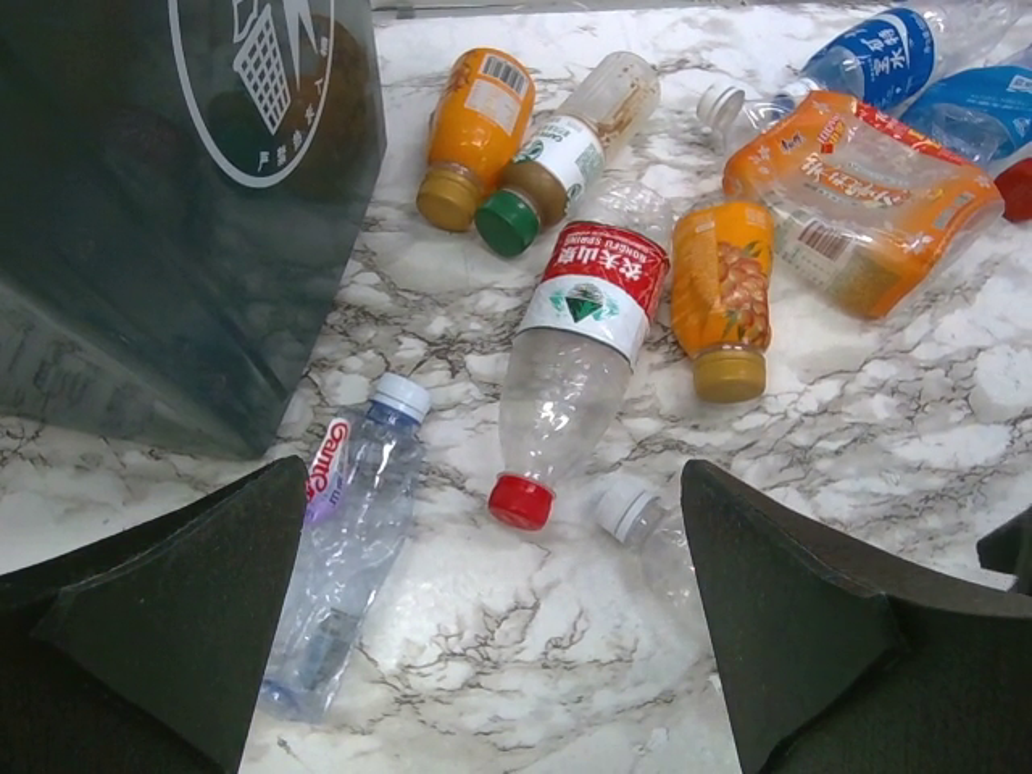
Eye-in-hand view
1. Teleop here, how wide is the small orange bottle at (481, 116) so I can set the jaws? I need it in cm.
Around 5.7 cm, I'd say.
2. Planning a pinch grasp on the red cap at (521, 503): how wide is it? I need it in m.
Around 0.030 m across.
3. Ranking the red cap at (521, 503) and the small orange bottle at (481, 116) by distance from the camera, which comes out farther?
The small orange bottle is the more distant one.
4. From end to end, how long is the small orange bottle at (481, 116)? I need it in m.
Roughly 0.124 m.
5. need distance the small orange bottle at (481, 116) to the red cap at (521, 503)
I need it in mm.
I get 253 mm.
